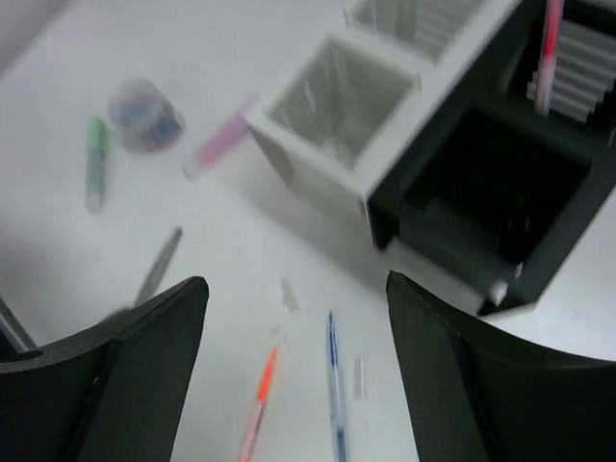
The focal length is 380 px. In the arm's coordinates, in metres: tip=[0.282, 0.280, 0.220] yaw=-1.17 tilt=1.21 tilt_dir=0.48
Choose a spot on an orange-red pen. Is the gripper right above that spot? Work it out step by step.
Orange-red pen: at (268, 374)
Spot straight below the gripper: (351, 326)
Error right in the picture ≈ -0.075 m
Error up in the picture ≈ -0.040 m
Picture right, in the arm's axes = (cos(yaw), sin(yaw)) = (cos(-1.17), sin(-1.17)) = (0.390, -0.921)
Picture up, in the arm's axes = (-sin(yaw), cos(yaw)) = (0.921, 0.390)
Move = error right × picture right + error up × picture up = -0.075 × (0.390, -0.921) + (-0.040) × (0.921, 0.390) = (-0.066, 0.053) m
Goal = tip + move = (0.282, 0.280) + (-0.066, 0.053) = (0.216, 0.333) m
Length of the move = √((-0.066)² + 0.053²) = 0.085 m
Lined up (within 0.02 m)? 0.085 ≥ 0.02, so no
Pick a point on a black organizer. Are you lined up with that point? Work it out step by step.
Black organizer: at (495, 192)
Spot straight below the gripper: (351, 326)
Error right in the picture ≈ 0.124 m
Error up in the picture ≈ 0.097 m
Picture right, in the arm's axes = (cos(yaw), sin(yaw)) = (cos(-1.17), sin(-1.17)) = (0.390, -0.921)
Picture up, in the arm's axes = (-sin(yaw), cos(yaw)) = (0.921, 0.390)
Move = error right × picture right + error up × picture up = 0.124 × (0.390, -0.921) + 0.097 × (0.921, 0.390) = (0.138, -0.076) m
Goal = tip + move = (0.282, 0.280) + (0.138, -0.076) = (0.420, 0.204) m
Length of the move = √(0.138² + (-0.076)²) = 0.158 m
Lined up (within 0.02 m)? 0.158 ≥ 0.02, so no
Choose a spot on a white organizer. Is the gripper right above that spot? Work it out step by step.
White organizer: at (332, 124)
Spot straight below the gripper: (351, 326)
Error right in the picture ≈ -0.006 m
Error up in the picture ≈ 0.182 m
Picture right, in the arm's axes = (cos(yaw), sin(yaw)) = (cos(-1.17), sin(-1.17)) = (0.390, -0.921)
Picture up, in the arm's axes = (-sin(yaw), cos(yaw)) = (0.921, 0.390)
Move = error right × picture right + error up × picture up = -0.006 × (0.390, -0.921) + 0.182 × (0.921, 0.390) = (0.165, 0.077) m
Goal = tip + move = (0.282, 0.280) + (0.165, 0.077) = (0.447, 0.357) m
Length of the move = √(0.165² + 0.077²) = 0.182 m
Lined up (within 0.02 m)? 0.182 ≥ 0.02, so no
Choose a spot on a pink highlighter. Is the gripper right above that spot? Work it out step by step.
Pink highlighter: at (234, 130)
Spot straight below the gripper: (351, 326)
Error right in the picture ≈ -0.113 m
Error up in the picture ≈ 0.204 m
Picture right, in the arm's axes = (cos(yaw), sin(yaw)) = (cos(-1.17), sin(-1.17)) = (0.390, -0.921)
Picture up, in the arm's axes = (-sin(yaw), cos(yaw)) = (0.921, 0.390)
Move = error right × picture right + error up × picture up = -0.113 × (0.390, -0.921) + 0.204 × (0.921, 0.390) = (0.144, 0.184) m
Goal = tip + move = (0.282, 0.280) + (0.144, 0.184) = (0.426, 0.464) m
Length of the move = √(0.144² + 0.184²) = 0.234 m
Lined up (within 0.02 m)? 0.234 ≥ 0.02, so no
